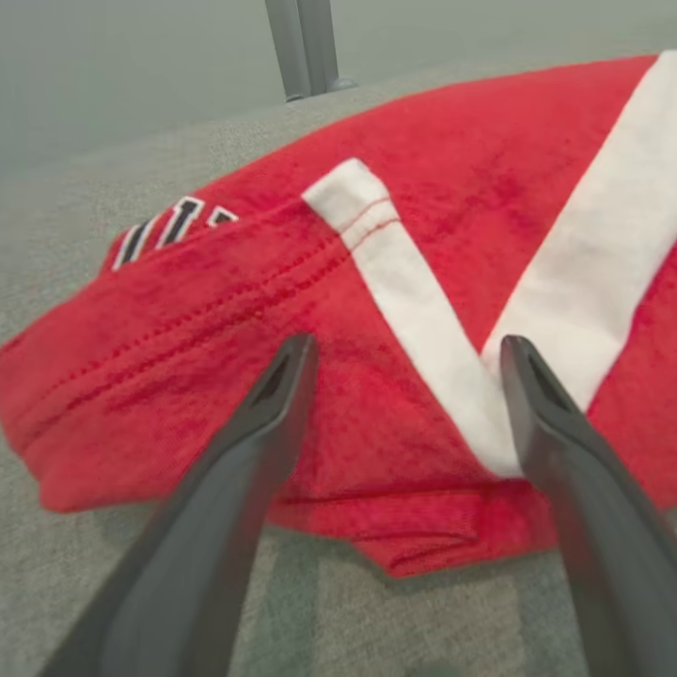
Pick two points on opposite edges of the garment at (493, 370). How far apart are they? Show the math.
Physical size ≈ 11.9 cm
Endpoints: (447, 88), (524, 552)
Apparent size = √((524 − 447)² + (552 − 88)²) = 470 px
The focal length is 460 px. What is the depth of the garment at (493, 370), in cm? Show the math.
Distance = focal length × physical size / apparent size = 460 × 11.9 / 470 = 11.6 cm
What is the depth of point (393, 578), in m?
0.106
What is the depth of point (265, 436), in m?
0.077
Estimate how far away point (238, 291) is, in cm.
10.1
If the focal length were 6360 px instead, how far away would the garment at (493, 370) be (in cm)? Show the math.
Distance = focal length × physical size / apparent size = 6360 × 11.9 / 470 = 161.0 cm
